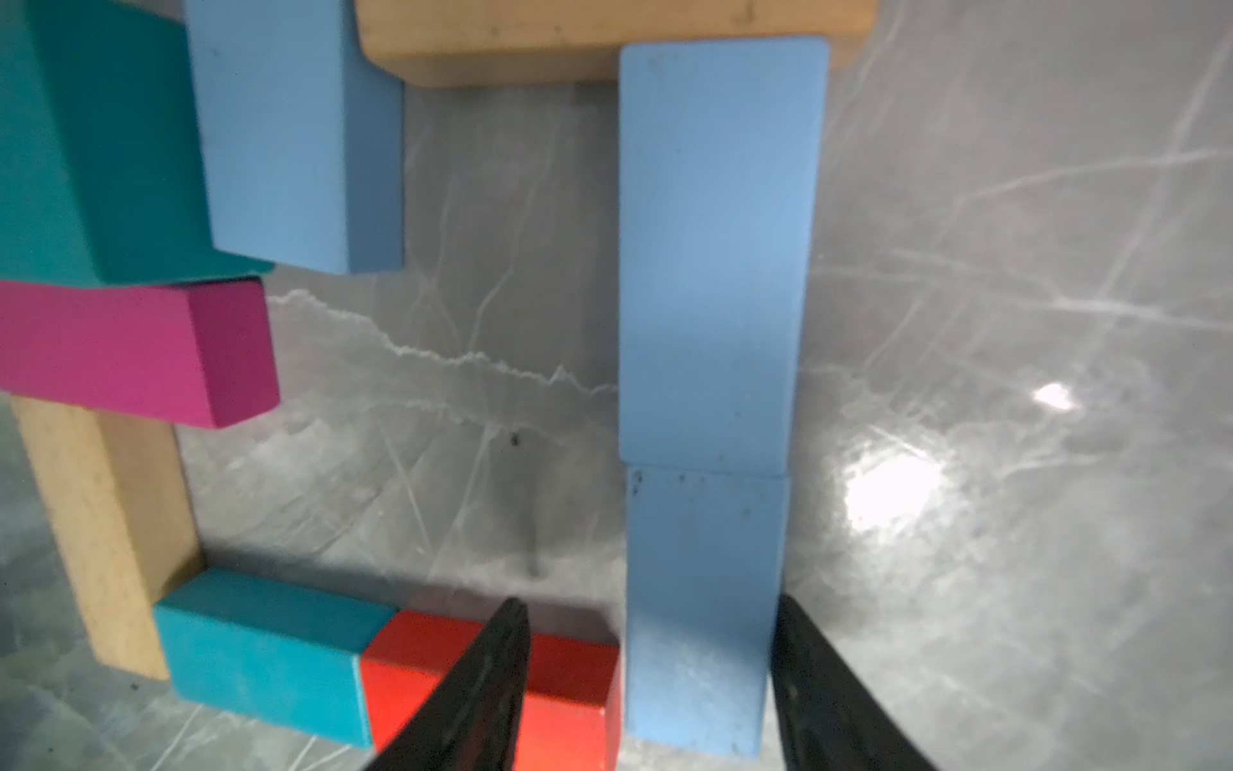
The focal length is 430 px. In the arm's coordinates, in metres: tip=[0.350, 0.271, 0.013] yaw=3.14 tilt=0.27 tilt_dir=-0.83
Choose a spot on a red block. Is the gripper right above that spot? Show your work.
Red block: at (573, 689)
Where the gripper would land: (647, 630)
Error right in the picture ≈ -0.015 m
Error up in the picture ≈ -0.011 m
Picture right, in the arm's axes = (cos(yaw), sin(yaw)) = (cos(3.14), sin(3.14)) = (-1.000, 0.002)
Picture up, in the arm's axes = (-sin(yaw), cos(yaw)) = (-0.002, -1.000)
Move = error right · picture right + error up · picture up = -0.015 · (-1.000, 0.002) + (-0.011) · (-0.002, -1.000) = (0.015, 0.011) m
New position = tip + move = (0.350, 0.271) + (0.015, 0.011) = (0.365, 0.282) m
Distance to move = √(0.015² + 0.011²) = 0.019 m
Lined up (within 0.02 m)? 0.019 < 0.02, so yes
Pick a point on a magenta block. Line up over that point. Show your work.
Magenta block: at (133, 348)
Where the gripper would land: (647, 630)
Error right in the picture ≈ -0.104 m
Error up in the picture ≈ 0.057 m
Picture right, in the arm's axes = (cos(yaw), sin(yaw)) = (cos(3.14), sin(3.14)) = (-1.000, 0.002)
Picture up, in the arm's axes = (-sin(yaw), cos(yaw)) = (-0.002, -1.000)
Move = error right · picture right + error up · picture up = -0.104 · (-1.000, 0.002) + 0.057 · (-0.002, -1.000) = (0.104, -0.057) m
New position = tip + move = (0.350, 0.271) + (0.104, -0.057) = (0.454, 0.214) m
Distance to move = √(0.104² + (-0.057)²) = 0.119 m
Lined up before the move (within 0.02 m)? 0.119 ≥ 0.02, so no
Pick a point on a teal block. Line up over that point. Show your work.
Teal block: at (268, 640)
Where the gripper would land: (647, 630)
Error right in the picture ≈ -0.087 m
Error up in the picture ≈ -0.007 m
Picture right, in the arm's axes = (cos(yaw), sin(yaw)) = (cos(3.14), sin(3.14)) = (-1.000, 0.002)
Picture up, in the arm's axes = (-sin(yaw), cos(yaw)) = (-0.002, -1.000)
Move = error right · picture right + error up · picture up = -0.087 · (-1.000, 0.002) + (-0.007) · (-0.002, -1.000) = (0.087, 0.007) m
New position = tip + move = (0.350, 0.271) + (0.087, 0.007) = (0.437, 0.278) m
Distance to move = √(0.087² + 0.007²) = 0.087 m
Lined up before the move (within 0.02 m)? 0.087 ≥ 0.02, so no
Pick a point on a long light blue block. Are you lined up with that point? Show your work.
Long light blue block: at (717, 268)
Where the gripper would land: (647, 630)
Error right in the picture ≈ 0.011 m
Error up in the picture ≈ 0.072 m
Picture right, in the arm's axes = (cos(yaw), sin(yaw)) = (cos(3.14), sin(3.14)) = (-1.000, 0.002)
Picture up, in the arm's axes = (-sin(yaw), cos(yaw)) = (-0.002, -1.000)
Move = error right · picture right + error up · picture up = 0.011 · (-1.000, 0.002) + 0.072 · (-0.002, -1.000) = (-0.011, -0.072) m
New position = tip + move = (0.350, 0.271) + (-0.011, -0.072) = (0.339, 0.199) m
Distance to move = √((-0.011)² + (-0.072)²) = 0.073 m
Lined up (within 0.02 m)? 0.073 ≥ 0.02, so no
